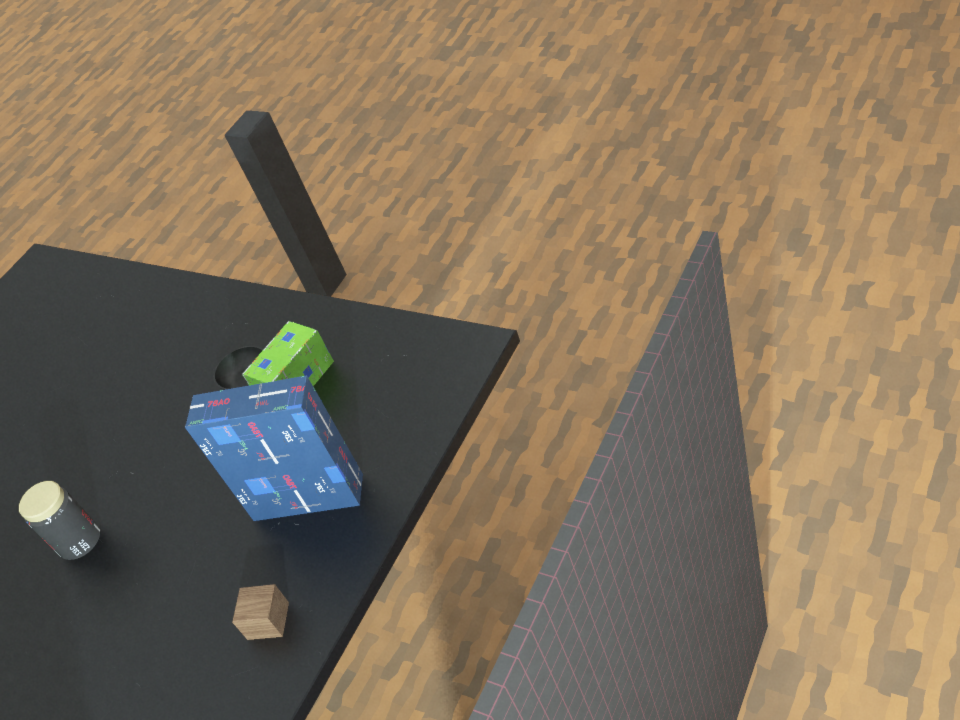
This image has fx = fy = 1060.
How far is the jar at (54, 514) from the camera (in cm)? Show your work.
Real size: about 12.8 cm
Edge pixels: (29, 489), (90, 550)
Size in pixels = sqrt((90 - 29)^2 + (550 - 489)^2) = 86 px
Depth = focal length * real size / size in pixels = 1060 * 12.8 / 86 = 157.8 cm
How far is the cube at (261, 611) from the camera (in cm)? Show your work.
Real size: about 7.0 cm
Edge pixels: (234, 614), (287, 609)
Size in pixels = sqrt((287 - 234)^2 + (614 - 609)^2) = 53 px
Depth = focal length * real size / size in pixels = 1060 * 7.0 / 53 = 140.0 cm
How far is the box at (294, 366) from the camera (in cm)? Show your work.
Real size: about 9.7 cm
Edge pixels: (268, 344), (314, 384)
Size in pixels = sqrt((314 - 268)^2 + (384 - 344)^2) = 61 px
Depth = focal length * real size / size in pixels = 1060 * 9.7 / 61 = 168.6 cm
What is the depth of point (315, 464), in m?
1.47
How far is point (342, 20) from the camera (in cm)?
423.6
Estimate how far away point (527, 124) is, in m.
3.44
